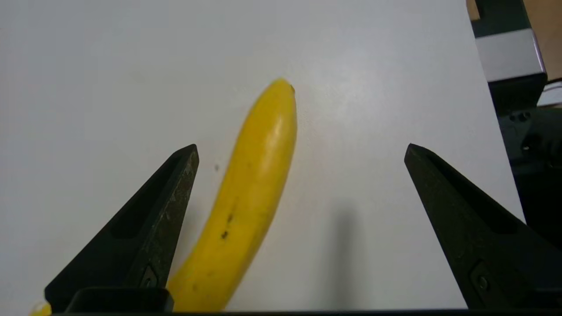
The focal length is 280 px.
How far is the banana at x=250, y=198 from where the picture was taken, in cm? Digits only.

15.1

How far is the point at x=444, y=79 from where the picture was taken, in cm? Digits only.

19.8

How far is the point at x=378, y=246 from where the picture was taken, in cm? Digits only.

18.3

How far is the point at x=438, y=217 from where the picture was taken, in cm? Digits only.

9.7

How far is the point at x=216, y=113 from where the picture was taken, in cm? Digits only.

19.8

